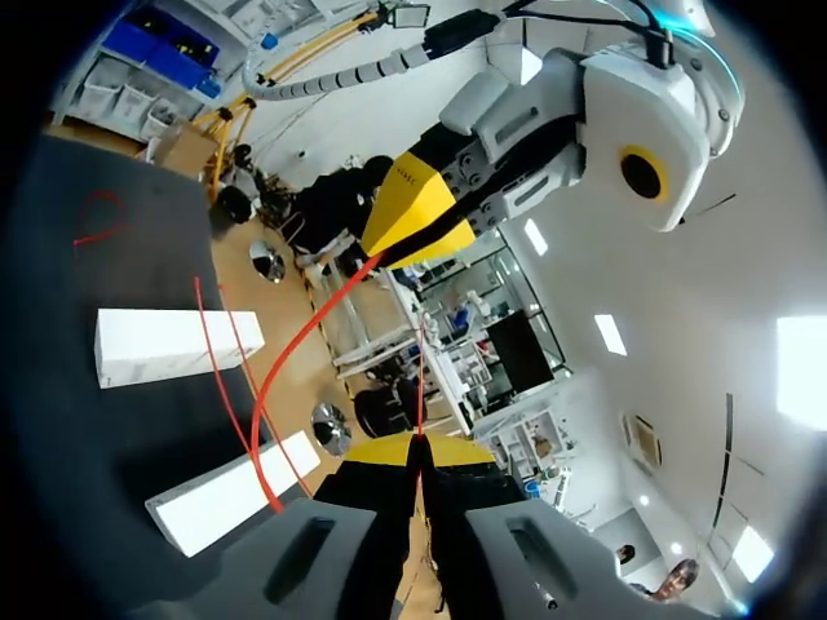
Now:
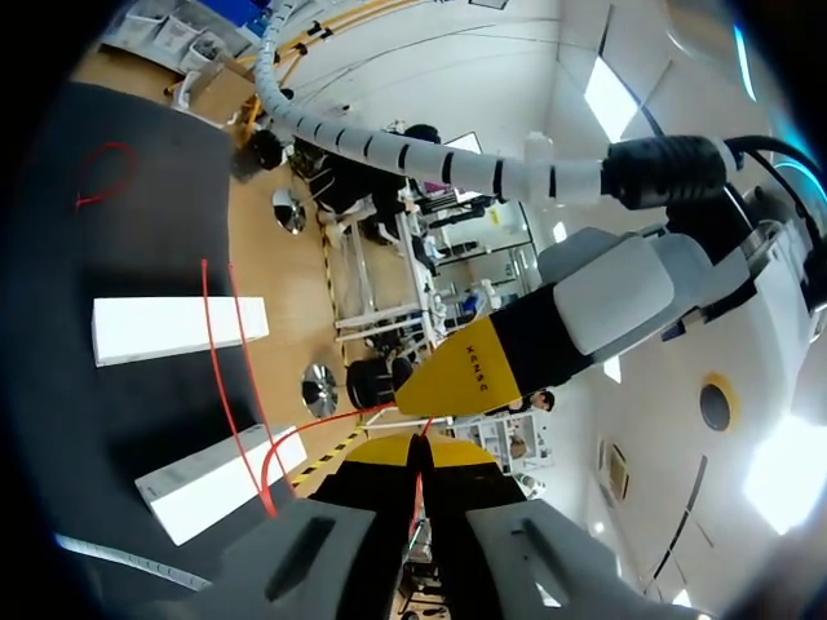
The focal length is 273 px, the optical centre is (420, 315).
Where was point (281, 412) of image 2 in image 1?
hidden
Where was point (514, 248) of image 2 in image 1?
[493, 257]
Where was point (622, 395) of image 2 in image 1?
[630, 368]
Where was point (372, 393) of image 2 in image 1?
[384, 419]
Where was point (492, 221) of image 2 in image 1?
hidden
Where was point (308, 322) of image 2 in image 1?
[306, 363]
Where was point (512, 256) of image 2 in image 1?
[492, 266]
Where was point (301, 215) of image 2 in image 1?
[279, 263]
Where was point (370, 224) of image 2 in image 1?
[347, 261]
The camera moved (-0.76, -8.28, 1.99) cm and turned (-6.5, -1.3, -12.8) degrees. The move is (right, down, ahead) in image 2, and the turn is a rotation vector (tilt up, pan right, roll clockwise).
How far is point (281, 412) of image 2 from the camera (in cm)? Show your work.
In image 1: hidden, so can't triangulate
Depth ≈ 132.2 cm
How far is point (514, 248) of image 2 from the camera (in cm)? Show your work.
In image 1: (493, 257)
Lens distortion: small
Without the rotation = (493, 257) rotated by (6.5, 1.3, 12.8) degrees = (517, 243)
Disparity in y = 243 − 248 = -5 px, too small to triangulate
Depth ≈ 561.7 cm
